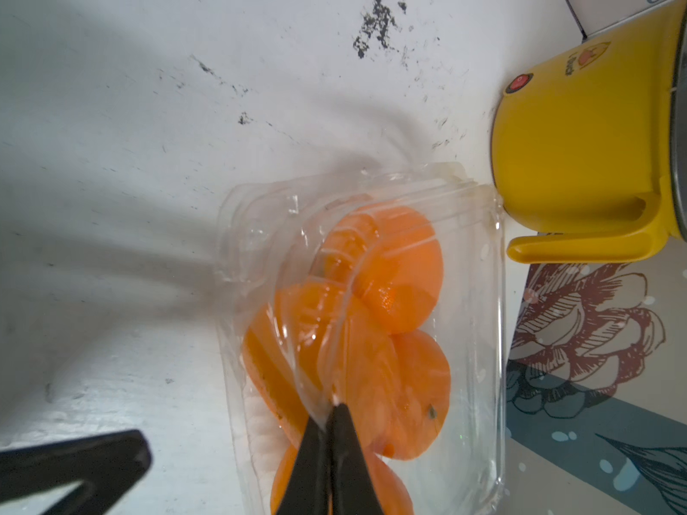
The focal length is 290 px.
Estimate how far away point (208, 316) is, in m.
0.160
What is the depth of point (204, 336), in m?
0.160
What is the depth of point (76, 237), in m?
0.129
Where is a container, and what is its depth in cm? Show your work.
Pixel: (619, 131)
Edge pixels: (600, 33), (641, 259)
Size in the image = sqrt((641 - 600)^2 + (259 - 33)^2) = 230 px
Real size: about 16.9 cm
Distance = focal length * real size / size in the image = 290 * 16.9 / 230 = 21.3 cm
